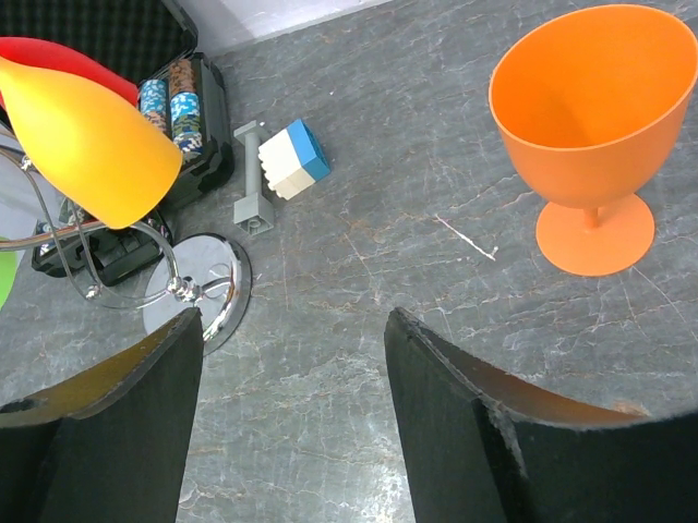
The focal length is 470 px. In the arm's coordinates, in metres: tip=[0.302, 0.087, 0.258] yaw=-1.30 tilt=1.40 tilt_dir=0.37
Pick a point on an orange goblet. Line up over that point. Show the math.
Orange goblet: at (592, 121)
Spot straight below the gripper: (471, 423)
Error right in the image ≈ 0.119 m
Error up in the image ≈ 0.153 m
Image right, in the arm's axes = (cos(yaw), sin(yaw)) = (cos(-1.30), sin(-1.30)) = (0.267, -0.964)
Image up, in the arm's axes = (-sin(yaw), cos(yaw)) = (0.964, 0.267)
Move = error right · image right + error up · image up = 0.119 · (0.267, -0.964) + 0.153 · (0.964, 0.267) = (0.179, -0.074) m
New position = tip + move = (0.302, 0.087) + (0.179, -0.074) = (0.481, 0.013) m
Distance to move = √(0.179² + (-0.074)²) = 0.194 m
Already lined up (within 0.02 m)? 0.194 ≥ 0.02, so no
